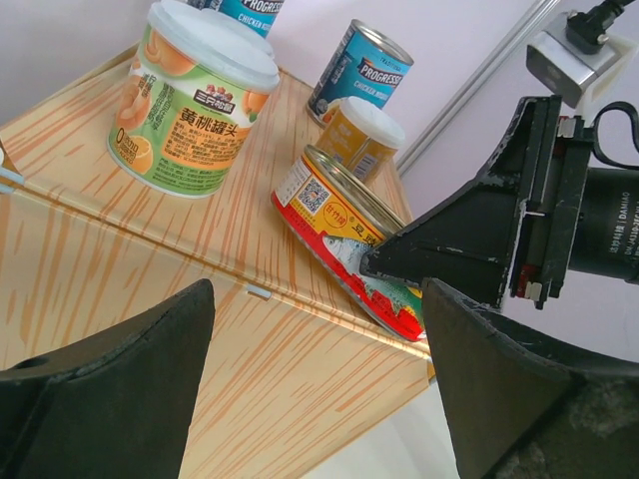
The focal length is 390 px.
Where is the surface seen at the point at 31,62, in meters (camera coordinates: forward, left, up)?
(0.511, 0.386, 0.236)

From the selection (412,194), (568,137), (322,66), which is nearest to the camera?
(568,137)

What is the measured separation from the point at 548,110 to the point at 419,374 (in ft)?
0.60

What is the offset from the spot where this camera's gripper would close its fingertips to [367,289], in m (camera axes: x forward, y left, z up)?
(0.084, -0.029, -0.011)

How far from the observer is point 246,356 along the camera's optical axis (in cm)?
25.6

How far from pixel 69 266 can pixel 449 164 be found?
897 mm

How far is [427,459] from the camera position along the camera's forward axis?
620 millimetres

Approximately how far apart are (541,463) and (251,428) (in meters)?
0.29

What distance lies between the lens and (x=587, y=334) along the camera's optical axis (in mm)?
722

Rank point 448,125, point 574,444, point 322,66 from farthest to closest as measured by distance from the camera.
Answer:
point 448,125
point 322,66
point 574,444

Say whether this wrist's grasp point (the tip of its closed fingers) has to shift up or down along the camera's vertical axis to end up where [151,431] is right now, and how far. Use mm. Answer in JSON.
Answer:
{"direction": "down", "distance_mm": 28}

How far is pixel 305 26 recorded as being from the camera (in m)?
0.64

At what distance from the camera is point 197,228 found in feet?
0.72

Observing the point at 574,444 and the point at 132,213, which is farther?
the point at 132,213

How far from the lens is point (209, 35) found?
0.640 ft

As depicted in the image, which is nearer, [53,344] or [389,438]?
[53,344]

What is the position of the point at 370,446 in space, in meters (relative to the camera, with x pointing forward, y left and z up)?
(0.575, -0.072, -0.308)

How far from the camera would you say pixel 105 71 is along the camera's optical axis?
0.29 meters

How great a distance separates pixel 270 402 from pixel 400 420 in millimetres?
428

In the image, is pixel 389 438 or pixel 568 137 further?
pixel 389 438

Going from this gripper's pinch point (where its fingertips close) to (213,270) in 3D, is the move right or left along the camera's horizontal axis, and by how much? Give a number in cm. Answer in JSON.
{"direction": "left", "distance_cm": 5.6}

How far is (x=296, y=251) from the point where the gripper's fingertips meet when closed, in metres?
0.11

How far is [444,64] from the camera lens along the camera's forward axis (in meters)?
0.84

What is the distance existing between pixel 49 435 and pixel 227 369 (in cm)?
21.4

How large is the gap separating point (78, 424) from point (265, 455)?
0.33 meters

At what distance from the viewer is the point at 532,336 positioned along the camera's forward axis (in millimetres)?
88

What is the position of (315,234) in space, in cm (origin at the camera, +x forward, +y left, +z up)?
(24.2, 0.5, 0.4)
